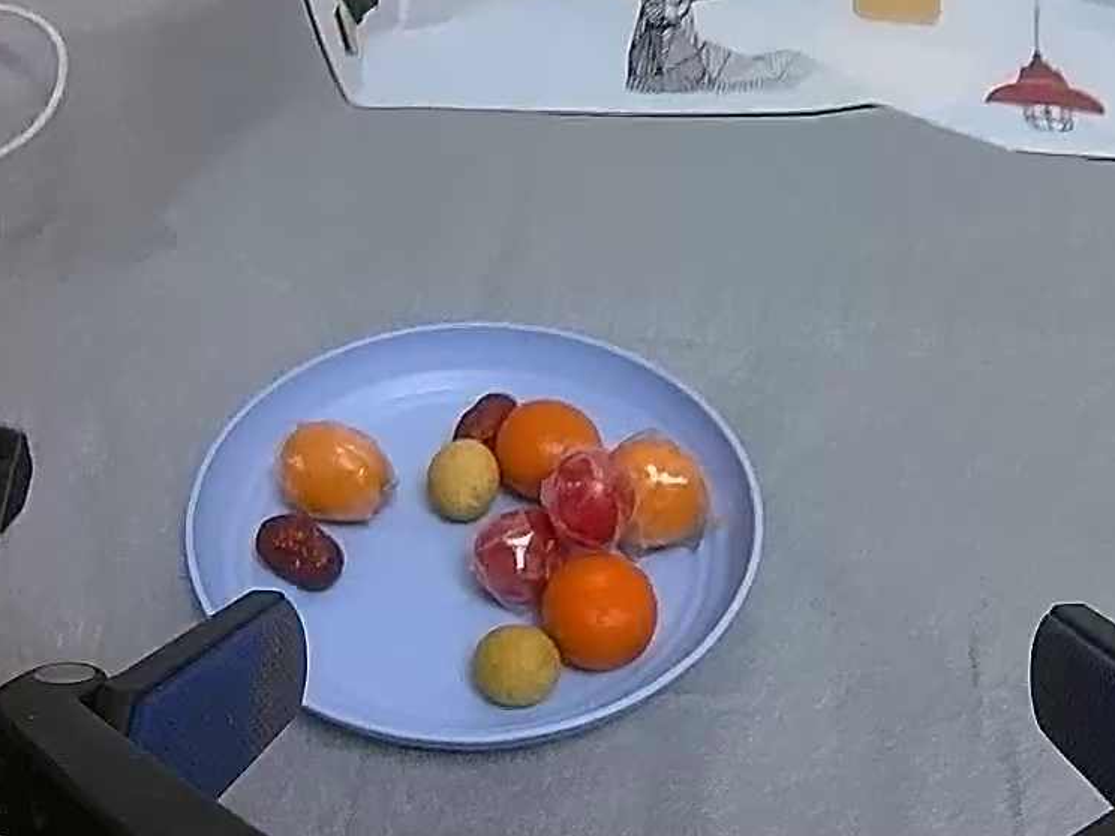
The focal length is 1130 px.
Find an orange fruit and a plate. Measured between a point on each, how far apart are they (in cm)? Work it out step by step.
Orange fruit: at (601, 600), depth ≈ 33.7 cm
Plate: at (393, 634), depth ≈ 34.7 cm
Offset across the image ≈ 7.0 cm
Depth offset = 34.7 − 33.7 = 1.0 cm
Distance = √(offset across the image² + depth offset²) = √(7.0² + 1.0²) = 7.1 cm
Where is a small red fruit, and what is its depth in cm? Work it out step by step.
Pixel: (585, 492)
Edge pixels: (557, 463), (620, 536)
Apparent span = √((620 − 557)² + (536 − 463)²) = 96 px
Real span ≈ 3.1 cm
Depth = focal length × real span / apparent span = 1130 × 3.1 / 96 = 36.5 cm
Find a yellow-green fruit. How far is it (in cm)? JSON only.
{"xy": [517, 661], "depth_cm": 32.5}
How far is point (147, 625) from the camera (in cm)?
32.8
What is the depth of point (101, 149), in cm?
43.1
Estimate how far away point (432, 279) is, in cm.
51.2
